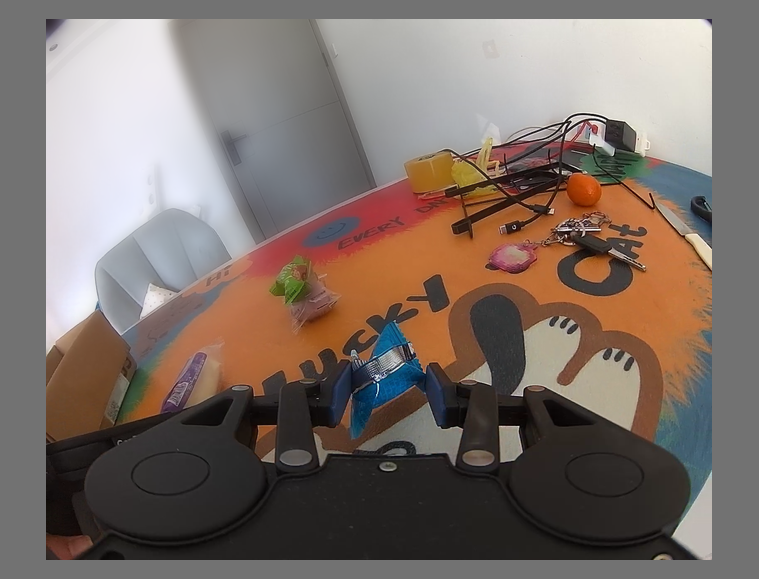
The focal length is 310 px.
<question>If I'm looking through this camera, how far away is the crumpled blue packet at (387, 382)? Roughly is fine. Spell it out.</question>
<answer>thirteen centimetres</answer>
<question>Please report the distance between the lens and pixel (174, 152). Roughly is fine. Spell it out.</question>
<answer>one hundred thirty-seven centimetres</answer>
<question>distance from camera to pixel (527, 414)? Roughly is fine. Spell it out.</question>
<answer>eight centimetres</answer>
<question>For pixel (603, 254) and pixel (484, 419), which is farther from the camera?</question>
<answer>pixel (603, 254)</answer>
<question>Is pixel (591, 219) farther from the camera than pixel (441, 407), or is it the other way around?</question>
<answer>pixel (591, 219)</answer>
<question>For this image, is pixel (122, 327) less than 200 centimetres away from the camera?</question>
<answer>yes</answer>
